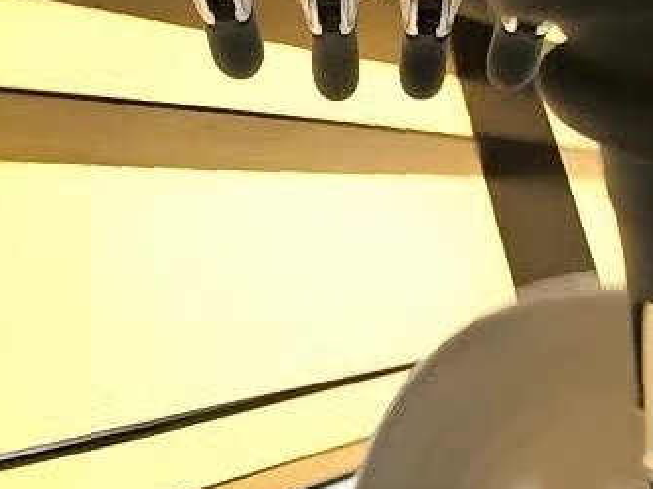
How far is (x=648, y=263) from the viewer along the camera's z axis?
69 millimetres

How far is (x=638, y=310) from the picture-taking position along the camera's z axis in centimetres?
7.6

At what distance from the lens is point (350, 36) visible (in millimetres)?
162

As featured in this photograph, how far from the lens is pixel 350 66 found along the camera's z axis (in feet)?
0.558

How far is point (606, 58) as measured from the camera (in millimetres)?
59

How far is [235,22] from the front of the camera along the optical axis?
0.155 metres
